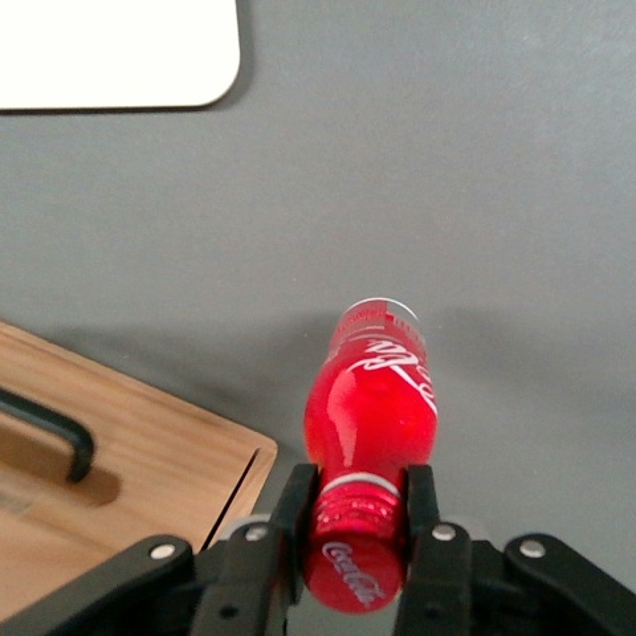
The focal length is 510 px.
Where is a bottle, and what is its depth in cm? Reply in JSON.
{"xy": [374, 398], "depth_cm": 17.6}
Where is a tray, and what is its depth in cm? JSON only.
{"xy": [102, 58], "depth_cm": 34.9}
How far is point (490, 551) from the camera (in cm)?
10.8
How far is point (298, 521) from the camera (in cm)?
12.3
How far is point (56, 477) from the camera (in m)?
0.29
